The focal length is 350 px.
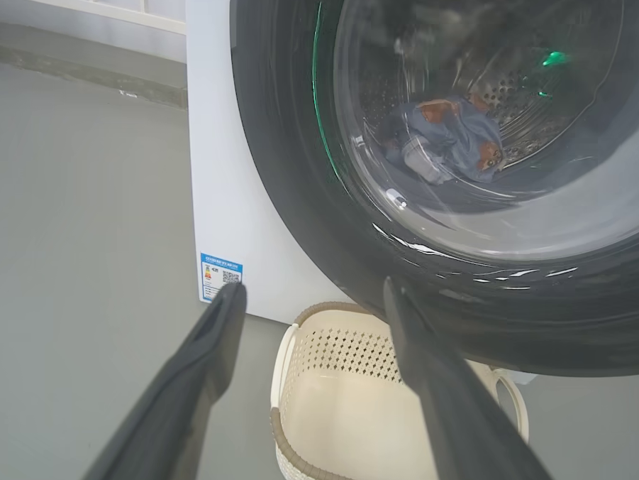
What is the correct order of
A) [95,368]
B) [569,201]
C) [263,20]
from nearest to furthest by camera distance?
[263,20], [569,201], [95,368]

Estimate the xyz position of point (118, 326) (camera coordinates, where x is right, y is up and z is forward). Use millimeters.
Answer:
(-312, -135, 548)

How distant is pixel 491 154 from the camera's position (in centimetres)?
43.7

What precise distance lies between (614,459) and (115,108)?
1325 mm

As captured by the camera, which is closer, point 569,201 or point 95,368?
point 569,201

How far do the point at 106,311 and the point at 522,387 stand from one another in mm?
704

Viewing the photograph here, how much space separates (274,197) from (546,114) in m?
0.327

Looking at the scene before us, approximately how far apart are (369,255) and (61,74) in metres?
1.173

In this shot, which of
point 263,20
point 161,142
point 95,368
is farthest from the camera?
point 161,142

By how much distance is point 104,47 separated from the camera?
3.536 feet

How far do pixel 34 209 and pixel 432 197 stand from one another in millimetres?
755

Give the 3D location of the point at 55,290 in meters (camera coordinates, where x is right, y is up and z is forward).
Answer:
(-0.432, -0.084, 0.572)

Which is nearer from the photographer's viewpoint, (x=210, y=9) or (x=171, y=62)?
(x=210, y=9)

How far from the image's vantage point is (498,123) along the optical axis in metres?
0.425

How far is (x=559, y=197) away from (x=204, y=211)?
44.1 cm

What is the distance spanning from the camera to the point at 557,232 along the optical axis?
0.412 metres

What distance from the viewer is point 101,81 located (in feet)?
3.349

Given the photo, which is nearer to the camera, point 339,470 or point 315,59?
point 315,59

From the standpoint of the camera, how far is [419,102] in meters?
0.420

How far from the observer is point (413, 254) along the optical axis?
0.420 m

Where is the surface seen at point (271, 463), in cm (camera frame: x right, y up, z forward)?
(-6.0, -28.5, 45.2)

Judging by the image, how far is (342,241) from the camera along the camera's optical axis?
0.414m

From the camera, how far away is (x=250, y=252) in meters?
0.502
